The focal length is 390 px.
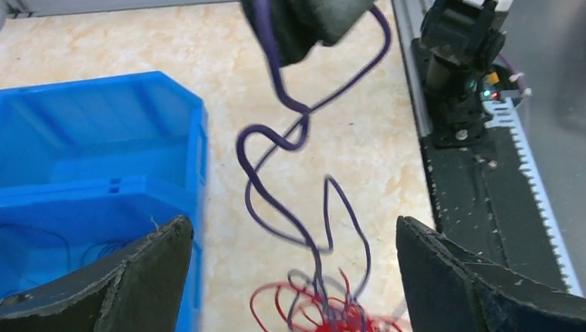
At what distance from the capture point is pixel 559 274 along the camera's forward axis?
1.348ft

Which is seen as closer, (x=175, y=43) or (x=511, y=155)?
(x=511, y=155)

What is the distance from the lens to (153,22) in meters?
0.692

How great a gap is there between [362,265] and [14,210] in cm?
36.9

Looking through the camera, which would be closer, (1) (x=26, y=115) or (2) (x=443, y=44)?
(2) (x=443, y=44)

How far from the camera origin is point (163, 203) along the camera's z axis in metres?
0.400

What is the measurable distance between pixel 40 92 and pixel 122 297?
47.6 cm

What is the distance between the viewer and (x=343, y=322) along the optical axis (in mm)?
408

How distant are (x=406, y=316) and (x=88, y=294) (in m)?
0.390

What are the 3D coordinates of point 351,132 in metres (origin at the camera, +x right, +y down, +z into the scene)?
(0.079, -0.045, 0.536)

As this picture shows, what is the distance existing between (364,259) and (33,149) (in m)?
0.442

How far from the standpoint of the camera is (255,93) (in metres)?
0.585

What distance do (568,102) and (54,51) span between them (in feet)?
2.642

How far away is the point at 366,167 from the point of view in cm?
50.5

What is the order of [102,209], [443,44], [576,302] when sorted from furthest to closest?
[443,44]
[102,209]
[576,302]

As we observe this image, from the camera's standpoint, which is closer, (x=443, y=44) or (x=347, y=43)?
(x=443, y=44)

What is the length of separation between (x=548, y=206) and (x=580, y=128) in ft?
0.440

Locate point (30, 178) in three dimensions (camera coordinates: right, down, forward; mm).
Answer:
(-334, 16, 493)

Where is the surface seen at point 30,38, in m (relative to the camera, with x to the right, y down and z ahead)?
(-0.469, -0.227, 0.699)

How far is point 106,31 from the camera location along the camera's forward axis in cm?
69.1

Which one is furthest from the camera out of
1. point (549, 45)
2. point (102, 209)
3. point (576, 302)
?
point (549, 45)

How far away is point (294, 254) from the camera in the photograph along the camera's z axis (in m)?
0.452

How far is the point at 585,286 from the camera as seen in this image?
0.405 m
